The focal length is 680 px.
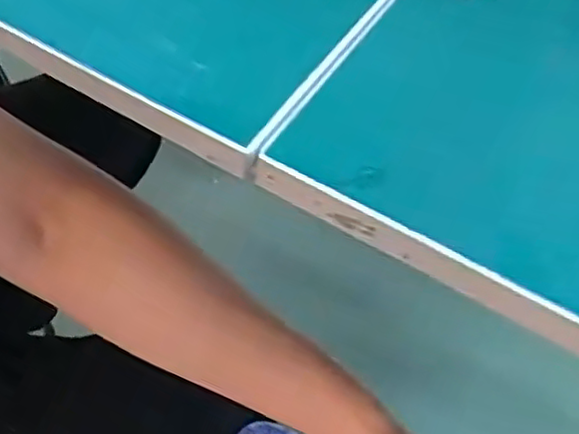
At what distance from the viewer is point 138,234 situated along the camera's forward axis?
1.180ft

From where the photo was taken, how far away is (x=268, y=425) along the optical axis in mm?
476

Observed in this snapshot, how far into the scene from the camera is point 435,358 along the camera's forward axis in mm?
1279

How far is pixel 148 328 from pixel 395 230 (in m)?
0.199

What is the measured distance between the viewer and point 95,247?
0.347 meters

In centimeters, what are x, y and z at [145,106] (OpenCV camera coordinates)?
(-5.4, -4.2, 24.9)

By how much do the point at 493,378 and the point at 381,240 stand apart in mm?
1068

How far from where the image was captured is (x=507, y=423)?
3.950 feet

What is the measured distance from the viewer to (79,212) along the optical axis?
0.340 meters

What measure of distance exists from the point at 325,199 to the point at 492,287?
0.185 ft

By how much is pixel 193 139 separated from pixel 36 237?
0.139 meters

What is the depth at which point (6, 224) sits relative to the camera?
13.00 inches

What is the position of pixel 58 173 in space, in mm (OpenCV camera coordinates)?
(-120, -23, 336)

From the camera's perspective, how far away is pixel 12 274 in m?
0.352

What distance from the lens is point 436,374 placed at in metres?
1.267

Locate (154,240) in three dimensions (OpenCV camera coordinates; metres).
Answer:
(-0.075, 0.013, 0.366)
